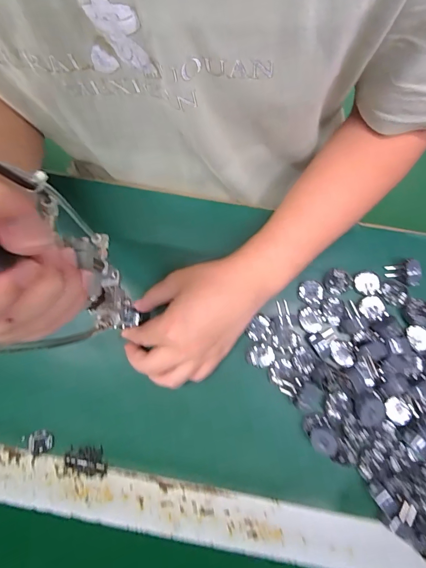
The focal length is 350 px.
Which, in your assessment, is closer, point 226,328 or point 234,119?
point 234,119

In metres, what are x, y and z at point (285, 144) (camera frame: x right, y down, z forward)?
(0.074, -0.140, 0.327)

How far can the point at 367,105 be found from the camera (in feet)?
0.943

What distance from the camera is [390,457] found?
332 millimetres

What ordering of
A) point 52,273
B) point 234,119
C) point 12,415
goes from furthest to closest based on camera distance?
point 12,415
point 234,119
point 52,273

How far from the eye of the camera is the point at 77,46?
9.29 inches

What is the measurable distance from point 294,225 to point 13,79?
260mm

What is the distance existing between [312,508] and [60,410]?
276 millimetres

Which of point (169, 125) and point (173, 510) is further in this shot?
point (173, 510)

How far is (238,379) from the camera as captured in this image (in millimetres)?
366

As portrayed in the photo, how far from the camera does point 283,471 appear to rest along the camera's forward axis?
1.135 feet

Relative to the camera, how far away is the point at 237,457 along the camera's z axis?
0.356 metres

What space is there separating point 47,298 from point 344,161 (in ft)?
0.912

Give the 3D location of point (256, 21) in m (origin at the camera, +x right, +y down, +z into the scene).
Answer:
(0.028, -0.161, 0.197)

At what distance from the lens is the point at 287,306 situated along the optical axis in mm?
366

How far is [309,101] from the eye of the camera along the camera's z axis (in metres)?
0.260

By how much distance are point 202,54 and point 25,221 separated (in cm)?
15.8

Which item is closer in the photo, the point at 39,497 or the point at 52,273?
the point at 52,273

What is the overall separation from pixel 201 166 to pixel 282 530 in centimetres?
36.6

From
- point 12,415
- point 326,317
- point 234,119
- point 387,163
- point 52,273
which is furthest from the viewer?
point 12,415

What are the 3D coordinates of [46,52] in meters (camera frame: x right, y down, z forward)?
(-0.112, -0.161, 0.242)

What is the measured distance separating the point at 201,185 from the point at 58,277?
0.721 ft

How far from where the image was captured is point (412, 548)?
323mm
